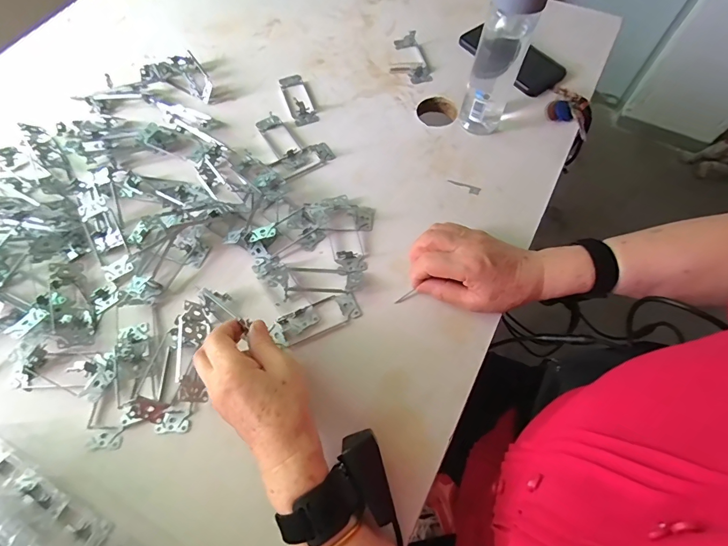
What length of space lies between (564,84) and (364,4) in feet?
1.209

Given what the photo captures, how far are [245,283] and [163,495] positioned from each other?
222mm

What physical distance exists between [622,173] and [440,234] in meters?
1.275

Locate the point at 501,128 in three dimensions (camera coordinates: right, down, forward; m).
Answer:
(0.196, -0.205, 0.548)

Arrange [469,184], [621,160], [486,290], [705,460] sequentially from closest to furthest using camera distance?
1. [705,460]
2. [486,290]
3. [469,184]
4. [621,160]

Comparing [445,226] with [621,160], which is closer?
[445,226]

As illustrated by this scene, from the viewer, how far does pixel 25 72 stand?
2.007ft

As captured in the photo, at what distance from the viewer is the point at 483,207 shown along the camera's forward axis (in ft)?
1.612

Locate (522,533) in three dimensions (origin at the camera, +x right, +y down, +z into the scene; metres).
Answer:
(0.102, 0.168, 0.250)

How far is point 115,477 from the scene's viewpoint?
37.2 centimetres

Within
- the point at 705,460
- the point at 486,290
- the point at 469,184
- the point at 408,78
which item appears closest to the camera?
the point at 705,460

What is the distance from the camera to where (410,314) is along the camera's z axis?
0.432m

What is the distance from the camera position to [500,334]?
0.743 meters

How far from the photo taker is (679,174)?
1285mm

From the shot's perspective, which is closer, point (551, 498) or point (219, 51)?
point (551, 498)

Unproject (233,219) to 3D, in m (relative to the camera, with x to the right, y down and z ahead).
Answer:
(-0.167, -0.068, 0.493)

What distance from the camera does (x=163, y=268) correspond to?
465 millimetres

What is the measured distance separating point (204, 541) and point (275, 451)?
0.128m

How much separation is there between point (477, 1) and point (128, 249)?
0.664m

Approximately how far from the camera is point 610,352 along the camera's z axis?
0.396 meters

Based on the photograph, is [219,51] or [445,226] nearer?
[445,226]

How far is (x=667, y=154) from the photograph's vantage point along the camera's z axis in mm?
1308

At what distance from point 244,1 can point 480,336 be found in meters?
0.694
